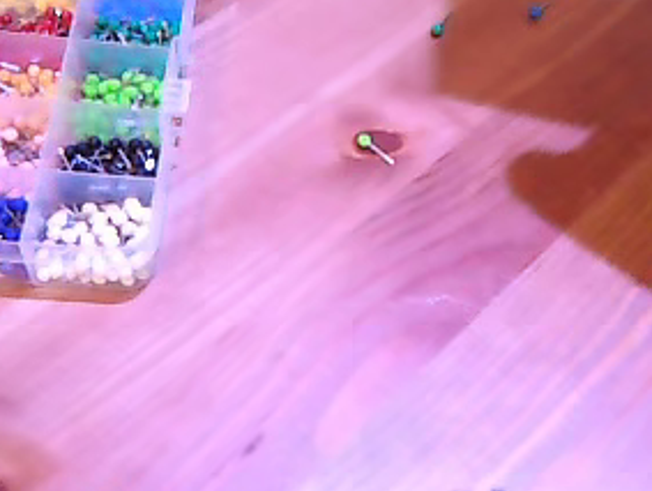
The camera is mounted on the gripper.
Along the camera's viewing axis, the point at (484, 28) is 369 millimetres out.
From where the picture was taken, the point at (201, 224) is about 311 millimetres away.
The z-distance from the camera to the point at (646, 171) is 335 millimetres.
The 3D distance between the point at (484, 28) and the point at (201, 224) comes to 129 millimetres.
